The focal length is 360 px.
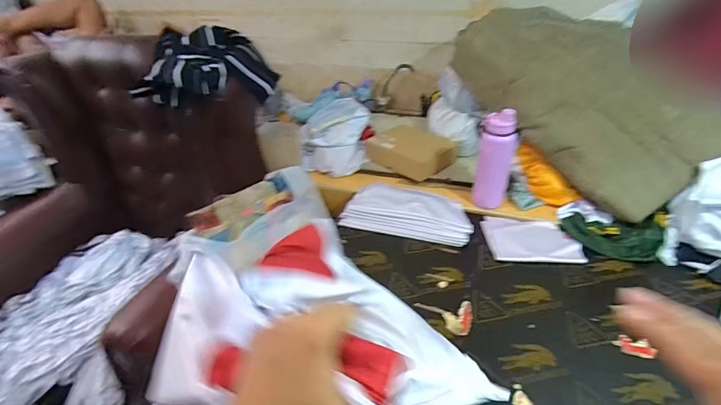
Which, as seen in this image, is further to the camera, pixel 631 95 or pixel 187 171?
pixel 187 171

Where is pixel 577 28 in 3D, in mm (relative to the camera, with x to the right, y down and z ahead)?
(649, -522, 1079)

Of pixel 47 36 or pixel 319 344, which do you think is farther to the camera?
pixel 47 36

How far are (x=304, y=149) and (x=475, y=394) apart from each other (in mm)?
996

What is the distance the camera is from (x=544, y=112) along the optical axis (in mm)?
1037

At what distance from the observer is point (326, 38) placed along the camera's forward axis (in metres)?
1.724

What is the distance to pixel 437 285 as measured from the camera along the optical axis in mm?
878

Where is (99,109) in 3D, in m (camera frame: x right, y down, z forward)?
(-0.899, -0.322, 1.240)

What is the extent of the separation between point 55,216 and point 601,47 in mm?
1971

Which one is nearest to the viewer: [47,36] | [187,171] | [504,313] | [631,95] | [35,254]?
[504,313]

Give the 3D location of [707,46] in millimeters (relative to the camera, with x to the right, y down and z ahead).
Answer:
(991, -445, 1030)

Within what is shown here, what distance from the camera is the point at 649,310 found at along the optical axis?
214 millimetres

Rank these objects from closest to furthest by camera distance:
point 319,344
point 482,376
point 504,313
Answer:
1. point 319,344
2. point 482,376
3. point 504,313

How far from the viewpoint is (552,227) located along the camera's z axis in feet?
3.367

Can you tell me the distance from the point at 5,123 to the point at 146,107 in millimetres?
735

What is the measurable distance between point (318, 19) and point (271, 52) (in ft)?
1.024

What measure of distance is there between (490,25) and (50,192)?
166.2cm

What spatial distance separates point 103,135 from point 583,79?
5.185 feet

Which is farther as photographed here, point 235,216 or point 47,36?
point 47,36

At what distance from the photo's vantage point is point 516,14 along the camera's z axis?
1.105 metres

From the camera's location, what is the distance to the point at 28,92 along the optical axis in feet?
3.879

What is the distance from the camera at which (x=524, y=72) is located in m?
1.067

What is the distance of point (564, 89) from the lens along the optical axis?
987 mm
